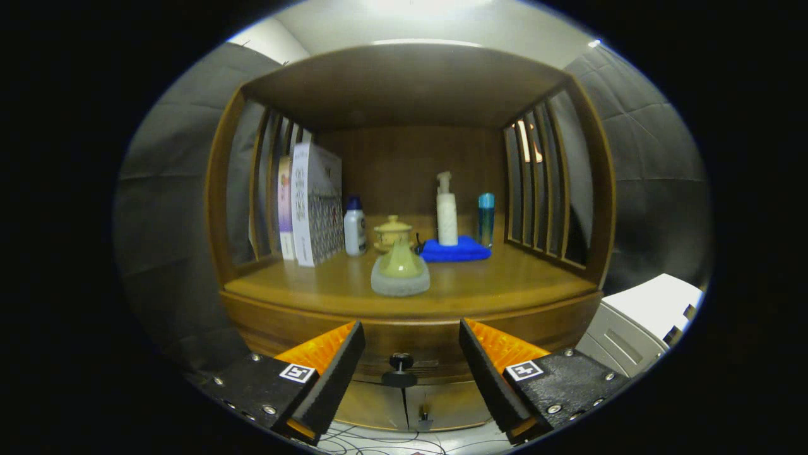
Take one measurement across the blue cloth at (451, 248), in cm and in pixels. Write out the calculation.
Physical size: about 11.6 cm
Edge pixels: (423, 249), (485, 248)
Apparent size = sqrt((485 - 423)^2 + (249 - 248)^2) = 62 px
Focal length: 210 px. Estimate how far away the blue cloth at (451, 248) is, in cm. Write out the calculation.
Depth = focal length * physical size / apparent size = 210 * 11.6 / 62 = 39.3 cm
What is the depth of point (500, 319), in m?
0.181
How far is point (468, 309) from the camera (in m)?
0.194
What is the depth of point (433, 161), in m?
0.501
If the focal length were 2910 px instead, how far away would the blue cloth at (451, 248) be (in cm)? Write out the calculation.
Depth = focal length * physical size / apparent size = 2910 * 11.6 / 62 = 544.5 cm
